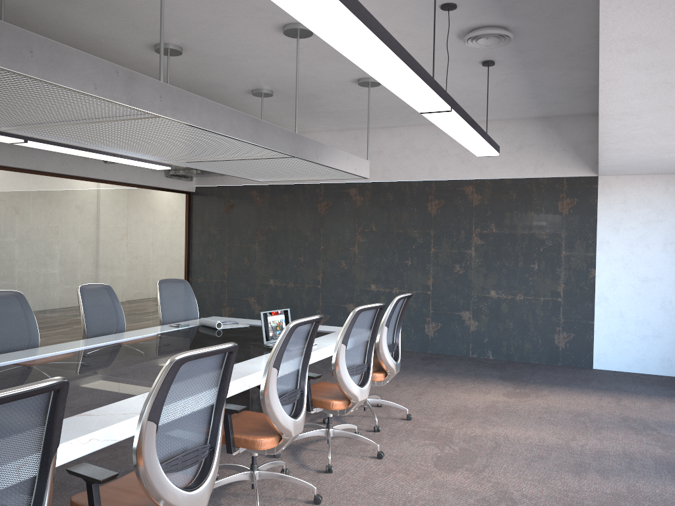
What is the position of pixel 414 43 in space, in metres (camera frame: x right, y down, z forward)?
(0.68, -1.83, 5.11)

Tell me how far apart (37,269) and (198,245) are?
3.09m

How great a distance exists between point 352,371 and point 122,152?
2611 millimetres

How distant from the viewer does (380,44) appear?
251 centimetres

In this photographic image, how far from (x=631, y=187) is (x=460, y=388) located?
351 cm

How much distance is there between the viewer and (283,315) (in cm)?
489

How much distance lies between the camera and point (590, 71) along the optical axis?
5813 mm

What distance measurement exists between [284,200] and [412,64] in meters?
6.75

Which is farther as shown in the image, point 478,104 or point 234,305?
point 234,305

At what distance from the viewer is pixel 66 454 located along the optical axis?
241cm

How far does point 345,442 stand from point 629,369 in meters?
4.68

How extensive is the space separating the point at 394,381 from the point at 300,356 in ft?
11.0

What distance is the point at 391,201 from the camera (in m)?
8.83

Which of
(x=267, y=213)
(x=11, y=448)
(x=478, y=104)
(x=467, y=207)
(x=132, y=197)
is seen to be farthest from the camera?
(x=267, y=213)

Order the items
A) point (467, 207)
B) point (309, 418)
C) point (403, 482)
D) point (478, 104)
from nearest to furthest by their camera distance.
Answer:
1. point (403, 482)
2. point (309, 418)
3. point (478, 104)
4. point (467, 207)

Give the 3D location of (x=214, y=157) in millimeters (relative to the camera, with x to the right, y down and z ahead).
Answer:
(-1061, -828, 5047)

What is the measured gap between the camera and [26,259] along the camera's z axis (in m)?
7.44

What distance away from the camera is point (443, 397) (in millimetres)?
6105

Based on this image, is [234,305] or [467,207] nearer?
[467,207]

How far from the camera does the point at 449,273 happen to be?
8.48 metres

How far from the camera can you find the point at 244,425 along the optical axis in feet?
11.9

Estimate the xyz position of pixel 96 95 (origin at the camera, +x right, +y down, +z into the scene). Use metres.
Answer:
(-1.19, -0.78, 2.88)

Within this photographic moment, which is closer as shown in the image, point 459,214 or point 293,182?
point 459,214
